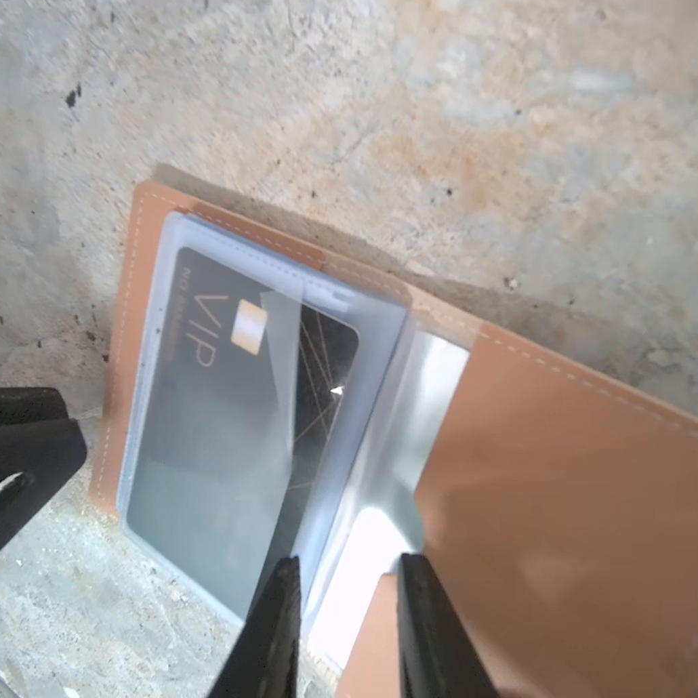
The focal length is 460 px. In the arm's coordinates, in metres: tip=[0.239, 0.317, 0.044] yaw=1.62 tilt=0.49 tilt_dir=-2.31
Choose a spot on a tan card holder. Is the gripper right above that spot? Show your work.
Tan card holder: at (612, 524)
Spot straight below the gripper: (395, 502)
Offset right in the image: about 0.051 m
Offset up in the image: about 0.011 m (measured parallel to the ground, though from here the point appears below the landing spot)
Image right, in the arm's axes = (cos(yaw), sin(yaw)) = (cos(1.62), sin(1.62)) = (-0.049, 0.999)
Image up, in the arm's axes = (-sin(yaw), cos(yaw)) = (-0.999, -0.049)
Move = offset right * image right + offset up * image up = 0.051 * (-0.049, 0.999) + 0.011 * (-0.999, -0.049) = (-0.013, 0.050) m
Target = tip + move = (0.239, 0.317) + (-0.013, 0.050) = (0.226, 0.367) m
Distance to move = sqrt((-0.013)^2 + 0.050^2) = 0.052 m
Lined up (within 0.02 m)? 0.052 >= 0.02, so no
